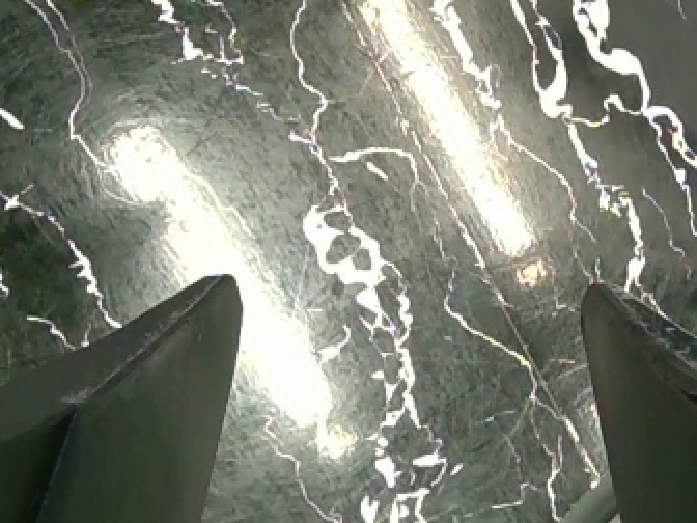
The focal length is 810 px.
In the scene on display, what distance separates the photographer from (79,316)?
0.984 ft

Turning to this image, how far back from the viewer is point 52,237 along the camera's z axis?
29.3 cm

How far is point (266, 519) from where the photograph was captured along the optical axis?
0.34m

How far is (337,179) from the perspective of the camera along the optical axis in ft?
1.09

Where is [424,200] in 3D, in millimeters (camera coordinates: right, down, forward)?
(33, -27, 351)

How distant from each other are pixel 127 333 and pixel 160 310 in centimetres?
1.1

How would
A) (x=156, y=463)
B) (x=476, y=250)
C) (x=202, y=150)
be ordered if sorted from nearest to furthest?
(x=156, y=463) → (x=202, y=150) → (x=476, y=250)

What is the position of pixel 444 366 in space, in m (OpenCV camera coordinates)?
(0.044, 0.047, 0.365)

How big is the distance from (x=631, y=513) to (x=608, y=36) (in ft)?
1.03

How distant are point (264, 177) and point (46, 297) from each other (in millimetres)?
90

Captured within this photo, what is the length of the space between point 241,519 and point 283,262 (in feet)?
0.34

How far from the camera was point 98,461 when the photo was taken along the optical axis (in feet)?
0.29

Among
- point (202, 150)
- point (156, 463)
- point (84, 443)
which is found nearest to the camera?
point (84, 443)

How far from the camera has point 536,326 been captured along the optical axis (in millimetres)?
383

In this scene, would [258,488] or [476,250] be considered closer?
[258,488]

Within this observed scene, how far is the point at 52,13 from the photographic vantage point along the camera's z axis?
0.28m

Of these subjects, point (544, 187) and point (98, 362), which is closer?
point (98, 362)

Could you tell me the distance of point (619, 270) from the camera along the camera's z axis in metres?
0.40

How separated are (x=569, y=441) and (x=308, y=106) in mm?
209

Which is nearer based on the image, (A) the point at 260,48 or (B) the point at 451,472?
(A) the point at 260,48

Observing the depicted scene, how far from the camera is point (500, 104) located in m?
0.36

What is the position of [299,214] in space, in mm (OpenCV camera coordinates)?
(-19, -19, 329)

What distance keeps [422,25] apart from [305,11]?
5.3 cm
